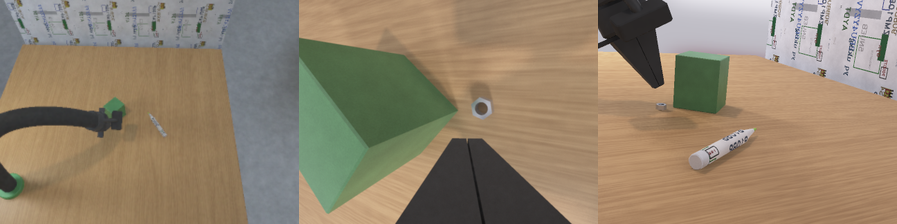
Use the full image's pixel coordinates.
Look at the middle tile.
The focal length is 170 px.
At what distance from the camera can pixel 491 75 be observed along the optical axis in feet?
0.356

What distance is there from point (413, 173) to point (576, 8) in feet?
0.536

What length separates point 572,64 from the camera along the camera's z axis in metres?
0.088

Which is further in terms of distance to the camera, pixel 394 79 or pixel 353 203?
pixel 353 203

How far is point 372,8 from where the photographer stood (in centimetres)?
14.4

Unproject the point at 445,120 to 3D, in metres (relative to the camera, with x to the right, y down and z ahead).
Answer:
(-0.002, 0.006, 0.115)

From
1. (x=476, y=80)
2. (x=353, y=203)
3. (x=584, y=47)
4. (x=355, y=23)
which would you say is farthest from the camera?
(x=353, y=203)

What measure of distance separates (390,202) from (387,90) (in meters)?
0.147

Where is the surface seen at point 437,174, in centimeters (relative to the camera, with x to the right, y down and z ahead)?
(-0.4, 2.3, 6.1)

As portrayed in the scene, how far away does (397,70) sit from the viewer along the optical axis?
110 millimetres

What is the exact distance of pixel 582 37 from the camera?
8.4 cm

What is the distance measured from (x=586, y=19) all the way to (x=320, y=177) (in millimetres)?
148

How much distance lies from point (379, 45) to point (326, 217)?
286 mm

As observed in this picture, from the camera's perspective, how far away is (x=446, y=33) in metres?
0.117

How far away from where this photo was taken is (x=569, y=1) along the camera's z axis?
0.276 ft

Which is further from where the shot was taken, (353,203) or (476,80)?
(353,203)

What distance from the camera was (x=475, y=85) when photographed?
0.115 metres
